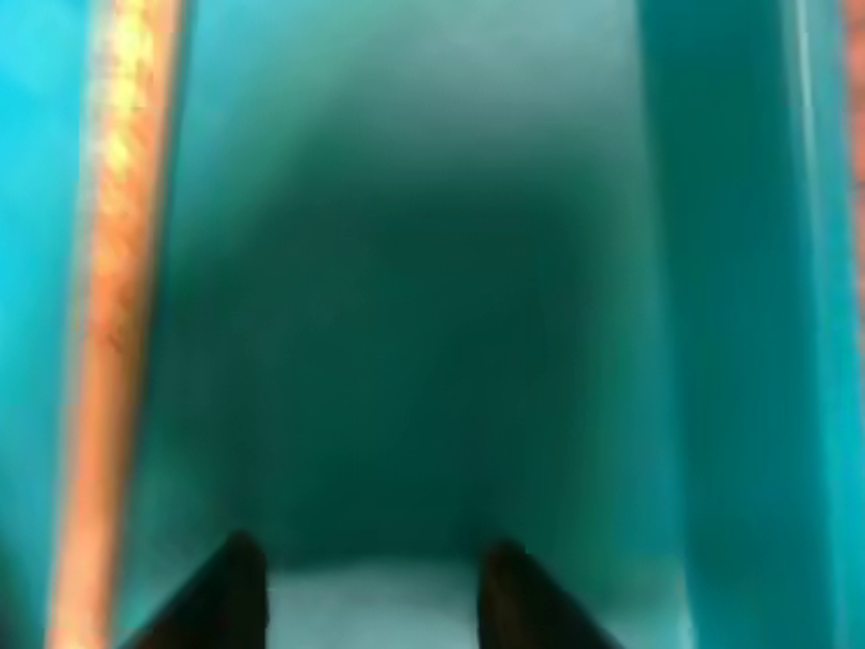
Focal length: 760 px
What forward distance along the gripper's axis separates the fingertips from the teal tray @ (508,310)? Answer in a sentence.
The teal tray @ (508,310) lies ahead of the gripper tips, along the gripper axis, by 0.017 m.
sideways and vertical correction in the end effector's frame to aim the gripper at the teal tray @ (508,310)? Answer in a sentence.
The sideways and vertical offset from the gripper's axis to the teal tray @ (508,310) is 0.018 m right and 0.029 m up.
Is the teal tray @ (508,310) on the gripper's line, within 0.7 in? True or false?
False.
